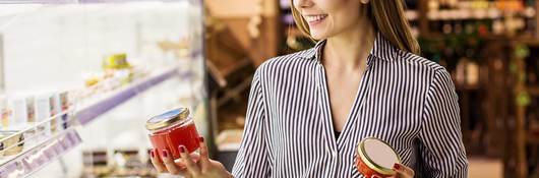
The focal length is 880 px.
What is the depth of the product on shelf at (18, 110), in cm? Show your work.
Edge pixels: (18, 96), (19, 124)
Real span ≈ 6.1 cm
Apparent span = √((19 - 18)² + (124 - 96)²) = 28 px
Distance = focal length · real span / apparent span = 880 · 6.1 / 28 = 191.7 cm
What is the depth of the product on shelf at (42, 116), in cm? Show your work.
Edge pixels: (44, 93), (45, 134)
Real span ≈ 9.1 cm
Apparent span = √((45 - 44)² + (134 - 93)²) = 41 px
Distance = focal length · real span / apparent span = 880 · 9.1 / 41 = 195.3 cm
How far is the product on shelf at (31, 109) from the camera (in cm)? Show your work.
Edge pixels: (30, 96), (31, 122)
Real span ≈ 5.6 cm
Apparent span = √((31 - 30)² + (122 - 96)²) = 26 px
Distance = focal length · real span / apparent span = 880 · 5.6 / 26 = 189.5 cm
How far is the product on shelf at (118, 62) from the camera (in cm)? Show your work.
Edge pixels: (103, 66), (129, 63)
Real span ≈ 8.5 cm
Apparent span = √((129 - 103)² + (66 - 63)²) = 26 px
Distance = focal length · real span / apparent span = 880 · 8.5 / 26 = 287.7 cm
